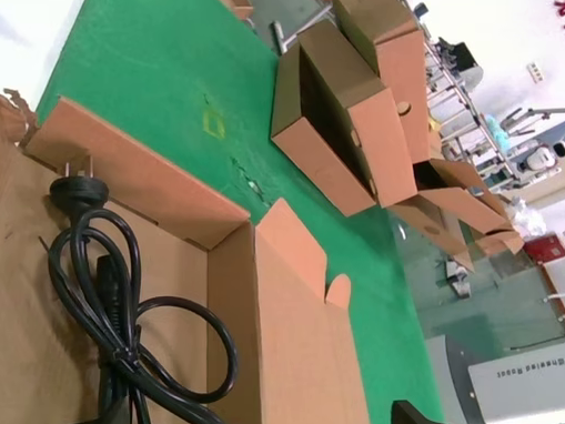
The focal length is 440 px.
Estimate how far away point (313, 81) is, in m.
0.644
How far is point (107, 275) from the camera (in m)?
0.278
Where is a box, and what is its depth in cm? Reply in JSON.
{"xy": [363, 103], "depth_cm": 49.1}
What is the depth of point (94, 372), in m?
0.266
